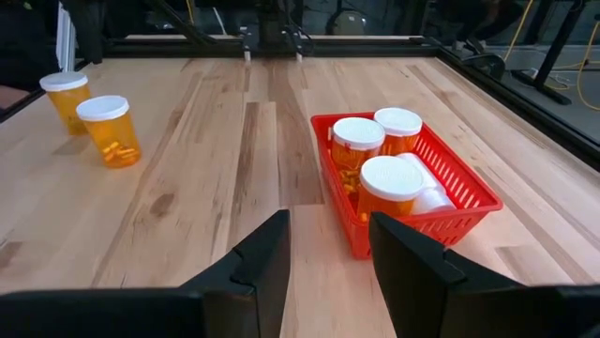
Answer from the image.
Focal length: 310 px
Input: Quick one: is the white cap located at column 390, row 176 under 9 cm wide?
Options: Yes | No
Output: Yes
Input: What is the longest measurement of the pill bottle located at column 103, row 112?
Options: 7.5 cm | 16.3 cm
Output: 7.5 cm
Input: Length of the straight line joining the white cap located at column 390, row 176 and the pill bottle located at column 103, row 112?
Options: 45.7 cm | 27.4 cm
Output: 27.4 cm
